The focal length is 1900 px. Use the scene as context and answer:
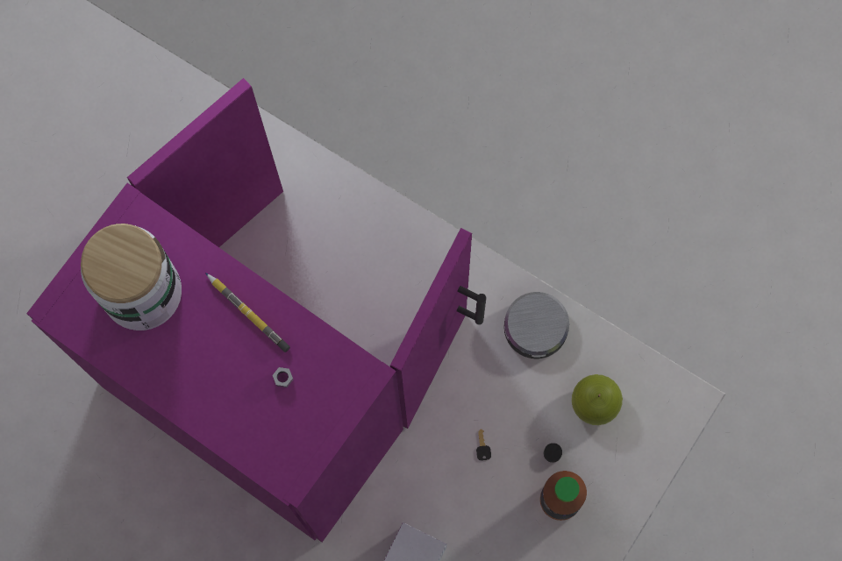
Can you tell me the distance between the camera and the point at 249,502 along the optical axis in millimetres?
2472

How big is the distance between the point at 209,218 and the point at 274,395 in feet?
1.401

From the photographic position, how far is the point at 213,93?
8.507 ft

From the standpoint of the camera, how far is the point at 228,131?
218.4cm

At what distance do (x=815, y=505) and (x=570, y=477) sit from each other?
1155mm

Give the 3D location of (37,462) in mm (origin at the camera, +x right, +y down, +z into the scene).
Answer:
(-503, 238, 2485)

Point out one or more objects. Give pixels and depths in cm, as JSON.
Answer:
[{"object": "jar", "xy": [131, 276], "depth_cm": 192.4}, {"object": "can", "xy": [536, 325], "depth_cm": 248.3}]

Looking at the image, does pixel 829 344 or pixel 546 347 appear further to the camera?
pixel 829 344

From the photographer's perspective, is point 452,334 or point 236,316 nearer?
point 236,316

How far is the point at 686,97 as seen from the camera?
11.591 ft

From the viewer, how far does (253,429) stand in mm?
2036

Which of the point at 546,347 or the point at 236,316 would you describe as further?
the point at 546,347

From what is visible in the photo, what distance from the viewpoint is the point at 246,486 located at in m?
2.309

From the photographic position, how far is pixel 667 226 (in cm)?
348.0

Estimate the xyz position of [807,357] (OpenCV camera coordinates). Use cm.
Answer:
(69.8, 13.9, 342.5)

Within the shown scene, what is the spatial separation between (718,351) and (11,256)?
1.410 meters

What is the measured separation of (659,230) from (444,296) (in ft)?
4.679

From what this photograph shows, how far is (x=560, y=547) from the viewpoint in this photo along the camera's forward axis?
2456 mm
